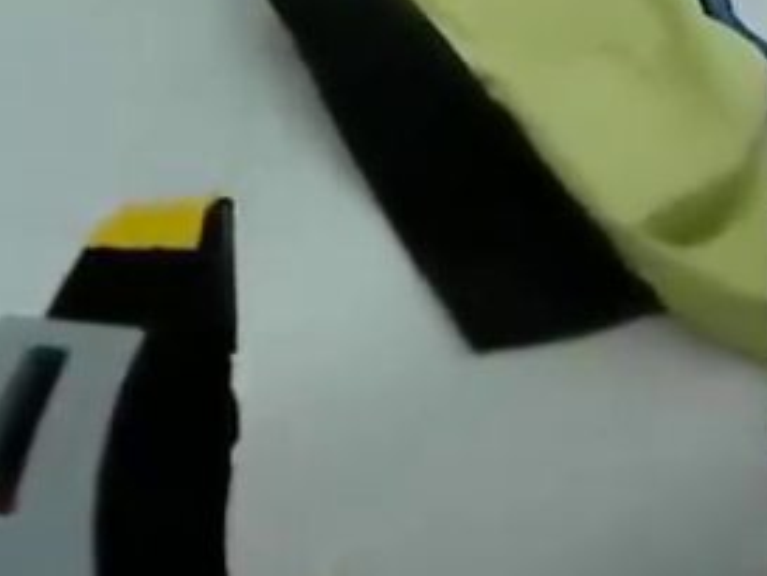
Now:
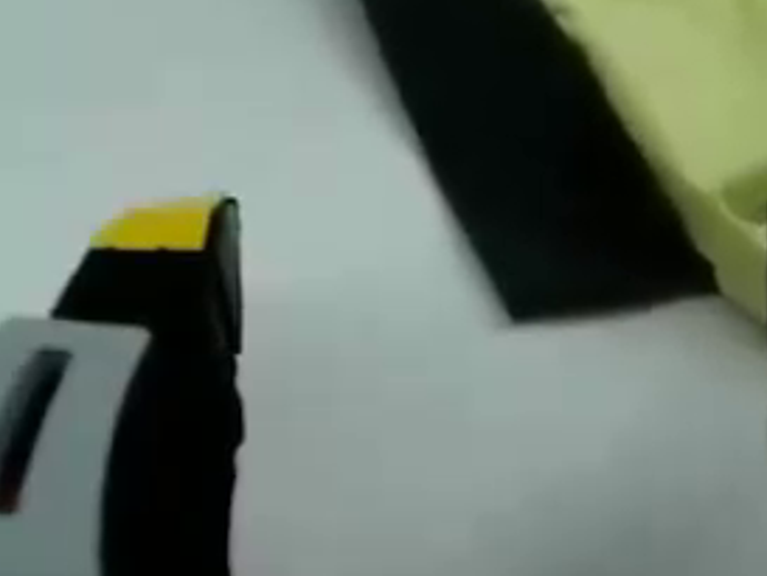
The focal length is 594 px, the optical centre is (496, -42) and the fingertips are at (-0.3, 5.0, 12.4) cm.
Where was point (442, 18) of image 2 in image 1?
[385, 95]
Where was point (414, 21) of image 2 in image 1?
[365, 98]
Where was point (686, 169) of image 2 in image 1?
[616, 211]
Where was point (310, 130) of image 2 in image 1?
[277, 201]
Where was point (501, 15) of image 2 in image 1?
[436, 88]
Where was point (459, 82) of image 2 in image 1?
[406, 149]
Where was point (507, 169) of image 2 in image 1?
[457, 222]
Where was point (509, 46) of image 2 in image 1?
[452, 113]
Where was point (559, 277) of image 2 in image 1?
[515, 312]
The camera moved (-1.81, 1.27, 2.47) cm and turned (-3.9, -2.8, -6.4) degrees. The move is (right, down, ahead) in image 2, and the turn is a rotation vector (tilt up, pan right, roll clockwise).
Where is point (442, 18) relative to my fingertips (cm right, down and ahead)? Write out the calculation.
Same point in image 1: (385, 95)
Lens distortion: too large to triangulate
Estimated depth ≈ 20.9 cm
Right of the camera = (x − centre x) × depth / focal length = (442 − 496) × 20.9 / 594 = -1.9 cm
Down from the camera = (y − centre y) × depth / focal length = (18 − (-42)) × 20.9 / 594 = 2.1 cm
Offset = (right, down, depth) − fingertips = (-1.9, 2.1, 20.9) − (-0.3, 5.0, 12.4) = (-1.6, -2.9, 8.5) cm
Would the fingertips close on that exact spot? no
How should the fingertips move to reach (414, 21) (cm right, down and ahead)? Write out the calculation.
Same point in image 1: (365, 98)
Lens distortion: too large to triangulate
Estimated depth ≈ 21.1 cm
Right of the camera = (x − centre x) × depth / focal length = (414 − 496) × 21.1 / 594 = -2.9 cm
Down from the camera = (y − centre y) × depth / focal length = (21 − (-42)) × 21.1 / 594 = 2.2 cm
Offset = (right, down, depth) − fingertips = (-2.9, 2.2, 21.1) − (-0.3, 5.0, 12.4) = (-2.6, -2.8, 8.7) cm
Would the fingertips close on that exact spot? no
